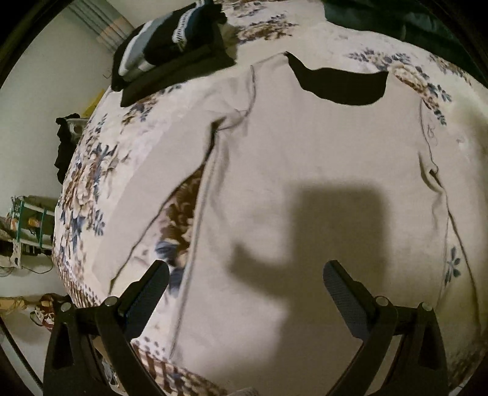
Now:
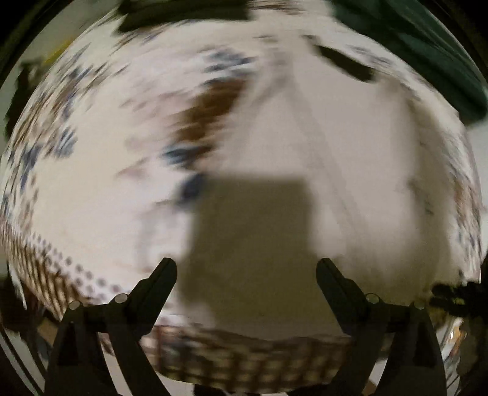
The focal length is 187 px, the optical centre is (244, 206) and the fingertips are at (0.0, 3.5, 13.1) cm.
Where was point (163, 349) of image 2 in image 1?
[167, 377]
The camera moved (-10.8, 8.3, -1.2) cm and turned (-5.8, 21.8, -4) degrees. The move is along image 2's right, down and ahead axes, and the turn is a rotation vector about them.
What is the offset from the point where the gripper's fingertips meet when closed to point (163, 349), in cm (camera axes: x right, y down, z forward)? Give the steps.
In image 1: (167, 377)
Lens distortion: too large to triangulate
Depth ≈ 15.4 cm
Right of the camera ≈ -9.5 cm
Down from the camera ≈ 16.7 cm
From the fingertips = (right, down, depth) - fingertips = (-9.5, 16.7, 15.4) - (0.0, 3.5, 13.1) = (-9.5, 13.2, 2.3) cm
If I closed now, would that point be between the fingertips? no
